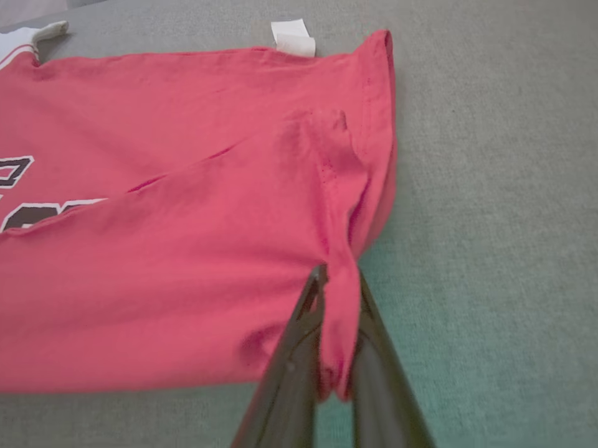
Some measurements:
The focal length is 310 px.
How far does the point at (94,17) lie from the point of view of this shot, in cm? Approx. 30.2 centimeters.
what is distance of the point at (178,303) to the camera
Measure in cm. Approx. 14.0 centimeters.
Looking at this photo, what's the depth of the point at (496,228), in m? Approx. 0.150 meters.
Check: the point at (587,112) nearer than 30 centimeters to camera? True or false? True.
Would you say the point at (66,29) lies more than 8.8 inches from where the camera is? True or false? True.
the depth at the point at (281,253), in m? Approx. 0.132 meters.
